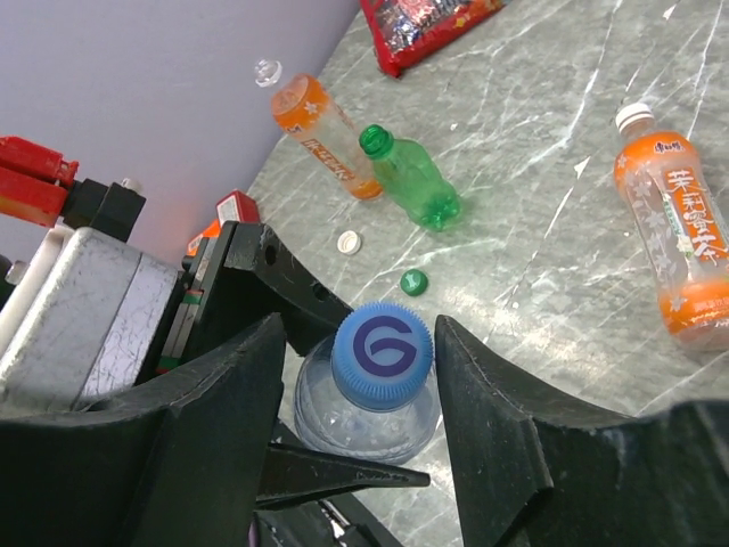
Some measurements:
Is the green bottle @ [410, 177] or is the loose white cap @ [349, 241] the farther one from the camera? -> loose white cap
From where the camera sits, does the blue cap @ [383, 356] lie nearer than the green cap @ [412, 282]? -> Yes
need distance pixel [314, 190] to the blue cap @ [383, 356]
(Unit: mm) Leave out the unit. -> 568
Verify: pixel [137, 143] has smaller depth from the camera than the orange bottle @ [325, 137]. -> No
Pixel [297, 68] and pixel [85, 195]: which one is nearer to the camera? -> pixel [85, 195]
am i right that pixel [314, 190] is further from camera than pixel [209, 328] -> Yes
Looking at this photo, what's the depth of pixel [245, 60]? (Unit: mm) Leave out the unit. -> 724
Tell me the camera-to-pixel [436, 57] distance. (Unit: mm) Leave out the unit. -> 641
